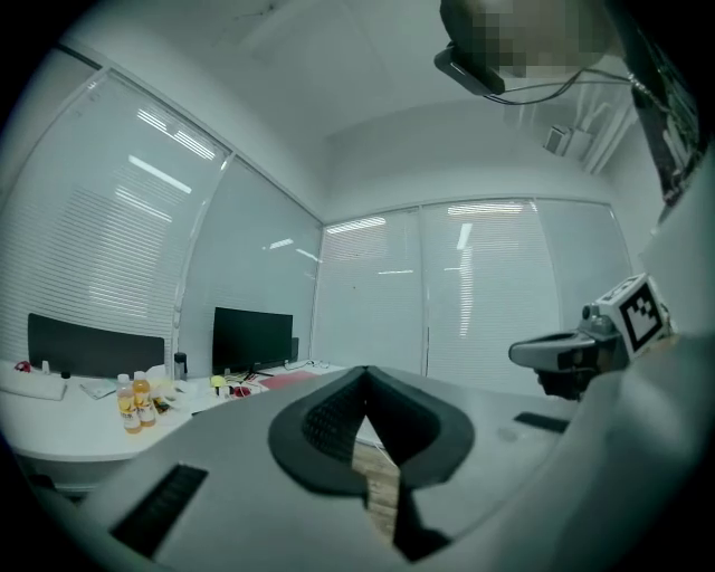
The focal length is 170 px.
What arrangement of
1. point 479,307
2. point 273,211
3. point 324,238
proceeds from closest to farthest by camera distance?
1. point 479,307
2. point 273,211
3. point 324,238

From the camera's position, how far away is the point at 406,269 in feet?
5.052

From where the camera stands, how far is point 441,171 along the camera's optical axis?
62.46 inches

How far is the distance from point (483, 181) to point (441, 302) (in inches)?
54.50

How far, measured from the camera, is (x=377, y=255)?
1686 millimetres

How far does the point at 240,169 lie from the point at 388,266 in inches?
61.72

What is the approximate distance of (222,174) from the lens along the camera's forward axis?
908mm

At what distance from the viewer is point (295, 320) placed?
1600mm

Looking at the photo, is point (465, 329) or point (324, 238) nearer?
point (465, 329)

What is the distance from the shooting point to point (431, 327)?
4.413 feet

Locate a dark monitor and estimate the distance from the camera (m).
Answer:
(251, 337), 1.004 m

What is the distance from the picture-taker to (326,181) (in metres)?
2.133

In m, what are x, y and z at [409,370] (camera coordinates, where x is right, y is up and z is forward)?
(0.433, -0.731, 1.339)

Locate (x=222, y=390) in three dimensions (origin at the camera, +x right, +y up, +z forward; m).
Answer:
(-0.658, -0.504, 0.603)

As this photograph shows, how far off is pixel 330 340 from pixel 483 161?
2.645m

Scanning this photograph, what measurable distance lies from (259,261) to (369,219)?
121.4 cm

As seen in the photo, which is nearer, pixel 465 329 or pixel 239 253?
pixel 239 253

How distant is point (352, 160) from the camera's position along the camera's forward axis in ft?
7.070
